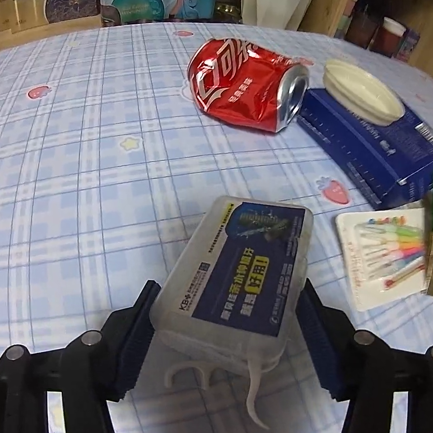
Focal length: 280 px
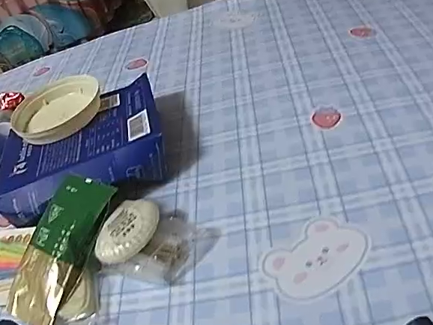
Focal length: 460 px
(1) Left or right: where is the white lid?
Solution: Left
